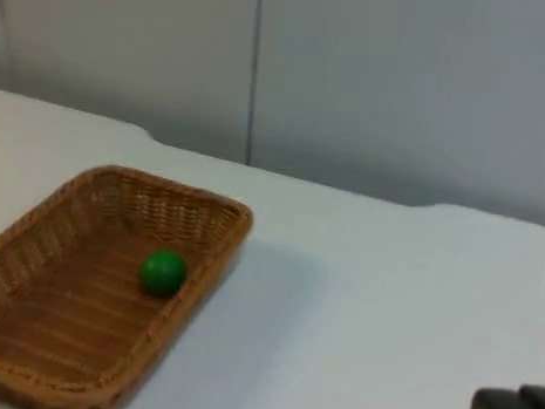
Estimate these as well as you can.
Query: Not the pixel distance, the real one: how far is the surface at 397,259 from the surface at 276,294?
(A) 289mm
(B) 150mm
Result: B
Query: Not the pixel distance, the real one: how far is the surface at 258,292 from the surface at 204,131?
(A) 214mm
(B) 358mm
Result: B
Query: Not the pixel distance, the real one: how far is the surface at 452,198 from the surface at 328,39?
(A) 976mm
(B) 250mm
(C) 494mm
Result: B
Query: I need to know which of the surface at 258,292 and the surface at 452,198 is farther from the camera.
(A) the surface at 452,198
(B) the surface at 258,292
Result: A
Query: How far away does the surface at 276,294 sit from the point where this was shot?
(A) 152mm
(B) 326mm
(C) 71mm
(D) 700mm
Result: D
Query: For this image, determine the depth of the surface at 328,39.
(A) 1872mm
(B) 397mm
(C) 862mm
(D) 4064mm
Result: C
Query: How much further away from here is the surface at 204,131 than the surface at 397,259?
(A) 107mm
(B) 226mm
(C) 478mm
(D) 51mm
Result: B
